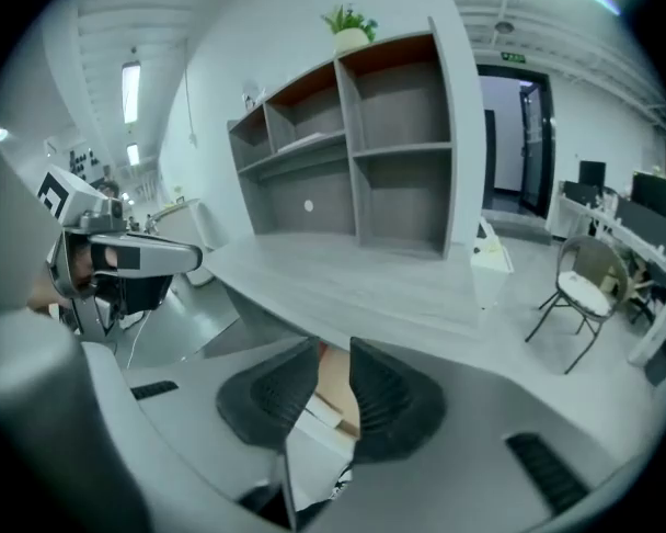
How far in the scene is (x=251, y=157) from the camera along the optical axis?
0.668m

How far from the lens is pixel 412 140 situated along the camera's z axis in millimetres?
352

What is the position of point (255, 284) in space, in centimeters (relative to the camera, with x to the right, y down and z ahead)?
(-19.2, 4.6, 39.1)

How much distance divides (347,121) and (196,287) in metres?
1.777

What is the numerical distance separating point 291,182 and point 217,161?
80.1 cm

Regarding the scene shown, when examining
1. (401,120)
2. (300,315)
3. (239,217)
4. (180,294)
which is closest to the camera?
(300,315)

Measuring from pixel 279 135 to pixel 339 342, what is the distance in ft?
2.140

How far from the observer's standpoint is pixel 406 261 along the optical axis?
0.377m

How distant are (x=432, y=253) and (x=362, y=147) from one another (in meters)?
0.338

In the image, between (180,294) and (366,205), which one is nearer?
(366,205)

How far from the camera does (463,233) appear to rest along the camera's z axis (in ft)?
1.315

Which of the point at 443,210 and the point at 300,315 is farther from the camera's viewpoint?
the point at 443,210

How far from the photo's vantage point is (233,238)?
1.246 meters

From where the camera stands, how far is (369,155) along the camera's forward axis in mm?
355

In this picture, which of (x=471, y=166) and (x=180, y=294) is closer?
(x=471, y=166)

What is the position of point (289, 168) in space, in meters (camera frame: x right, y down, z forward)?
(-0.176, -0.397, 0.598)

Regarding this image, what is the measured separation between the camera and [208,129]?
813mm

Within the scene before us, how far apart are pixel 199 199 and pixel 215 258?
1.322 metres

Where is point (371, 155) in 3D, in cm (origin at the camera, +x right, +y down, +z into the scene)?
(9.6, -27.2, 35.3)

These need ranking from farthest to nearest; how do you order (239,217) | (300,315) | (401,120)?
(239,217) → (401,120) → (300,315)

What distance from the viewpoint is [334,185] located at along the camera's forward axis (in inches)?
21.64

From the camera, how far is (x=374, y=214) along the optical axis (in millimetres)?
512

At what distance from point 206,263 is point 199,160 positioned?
121.4 cm
